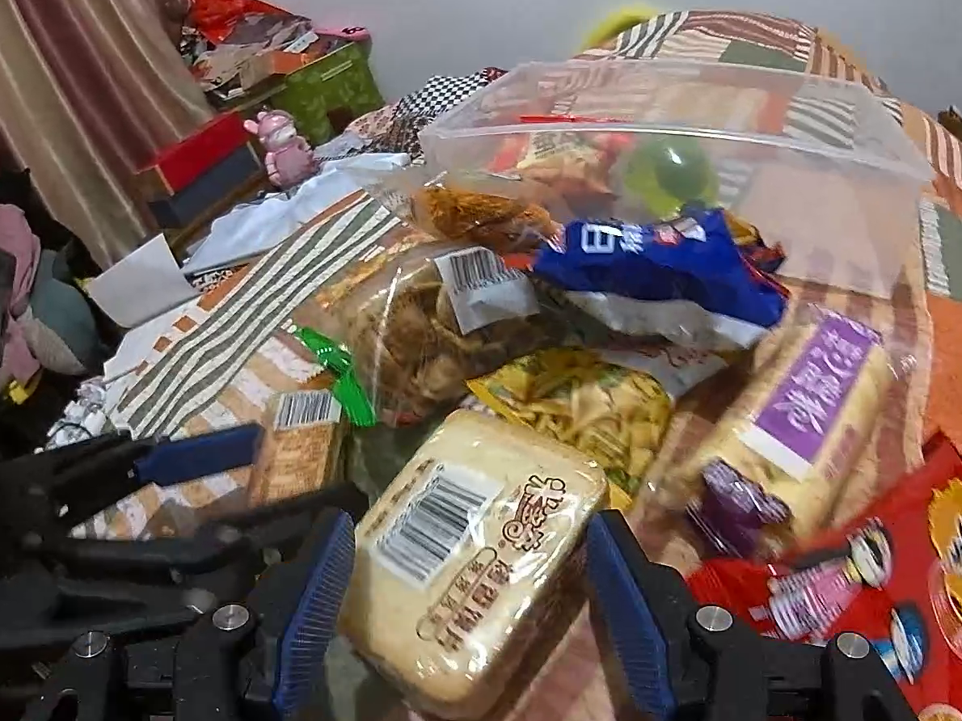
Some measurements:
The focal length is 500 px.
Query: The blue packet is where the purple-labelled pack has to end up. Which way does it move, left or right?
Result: Left.
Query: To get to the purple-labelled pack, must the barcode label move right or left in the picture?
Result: Right.
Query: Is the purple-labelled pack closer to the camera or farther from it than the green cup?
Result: Closer.
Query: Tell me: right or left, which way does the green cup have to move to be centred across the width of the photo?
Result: Left.
